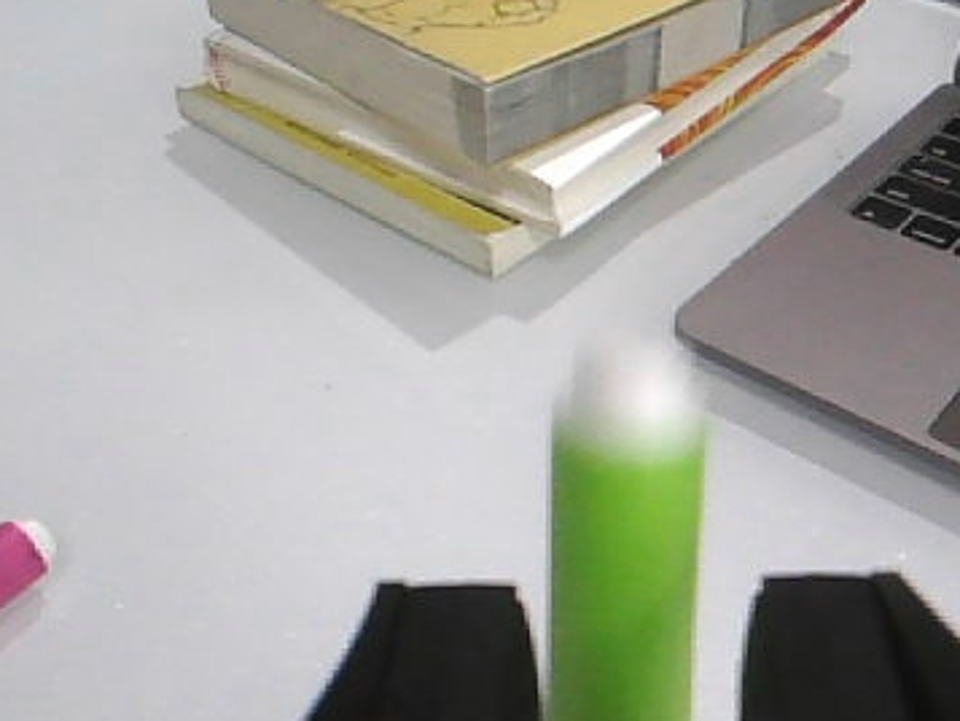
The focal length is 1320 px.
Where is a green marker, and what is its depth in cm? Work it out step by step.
Location: (627, 429)
Endpoints: (551, 666), (690, 671)
Span in pixels = sqrt((690 - 551)^2 + (671 - 666)^2) = 139 px
Real span ≈ 1.2 cm
Depth = focal length * real span / span in pixels = 1320 * 1.2 / 139 = 11.4 cm
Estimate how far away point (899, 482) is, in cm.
36.3
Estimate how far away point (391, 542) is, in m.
0.335
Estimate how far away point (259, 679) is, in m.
0.300
